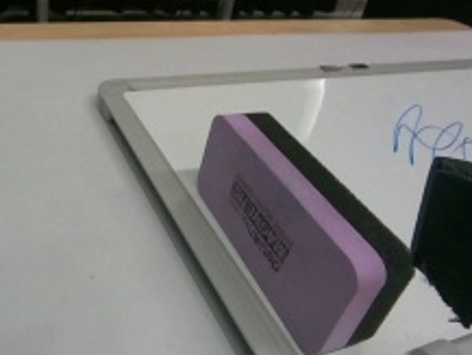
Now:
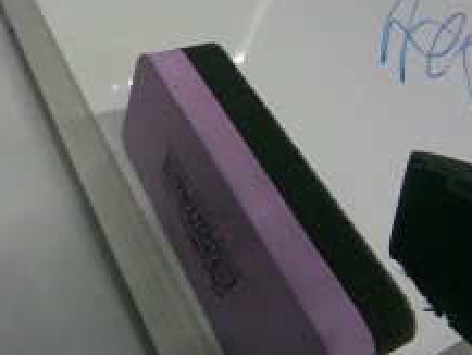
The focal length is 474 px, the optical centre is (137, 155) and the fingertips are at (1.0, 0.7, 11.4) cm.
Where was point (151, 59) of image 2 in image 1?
[223, 117]
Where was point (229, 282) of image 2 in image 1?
[283, 253]
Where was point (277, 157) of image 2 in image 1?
[312, 169]
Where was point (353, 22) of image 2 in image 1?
[369, 125]
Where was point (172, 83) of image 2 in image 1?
[239, 130]
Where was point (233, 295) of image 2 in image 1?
[287, 262]
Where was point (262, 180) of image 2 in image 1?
[302, 180]
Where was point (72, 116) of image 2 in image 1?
[160, 170]
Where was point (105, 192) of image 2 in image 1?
[187, 217]
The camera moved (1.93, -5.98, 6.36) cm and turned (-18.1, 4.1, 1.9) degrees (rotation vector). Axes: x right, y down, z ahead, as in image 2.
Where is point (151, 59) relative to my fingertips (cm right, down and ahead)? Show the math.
Match in image 1: (223, 117)
Lens distortion: small
With the camera's turn undone = (223, 117) rotated by (18.1, -4.1, -1.9) degrees = (190, -44)
Disparity in y = -44 - 59 = -103 px
Pixels from centre = -44 - 155 = -199 px
Depth = (focal length * move down - pixels from centre * move ahead) / disparity = (474 * (-5.98) - (-199) * 6.36) / (-103) = (-2834.52 - (-1265.64)) / (-103) = -1568.88 / (-103) = 15.2 cm
Right of the camera = (x - centre x) * depth / focal length = (151 - 137) * 15.2 / 474 = 0.4 cm
Down from the camera = (y - centre y) * depth / focal length = (59 - 155) * 15.2 / 474 = -3.1 cm
From the fingertips = (right, down, depth) - fingertips = (0.4, -3.1, 15.2) - (1.0, 0.7, 11.4) = (-0.6, -3.8, 3.8) cm
Is that point where the fingertips would close? no
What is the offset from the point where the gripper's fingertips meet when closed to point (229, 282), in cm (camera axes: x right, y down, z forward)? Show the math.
Match in image 1: (283, 253)
Lens distortion: small
With the camera's turn undone = (283, 253) rotated by (18.1, -4.1, -1.9) degrees = (245, 97)
Disparity in y = 97 - 282 = -185 px
Pixels from centre = 97 - 155 = -58 px
Depth = (focal length * move down - pixels from centre * move ahead) / disparity = (474 * (-5.98) - (-58) * 6.36) / (-185) = (-2834.52 - (-368.88)) / (-185) = -2465.64 / (-185) = 13.3 cm
Right of the camera = (x - centre x) * depth / focal length = (229 - 137) * 13.3 / 474 = 2.6 cm
Down from the camera = (y - centre y) * depth / focal length = (282 - 155) * 13.3 / 474 = 3.6 cm
From the fingertips = (right, down, depth) - fingertips = (2.6, 3.6, 13.3) - (1.0, 0.7, 11.4) = (1.6, 2.9, 1.9) cm
Is that point where the fingertips would close? no
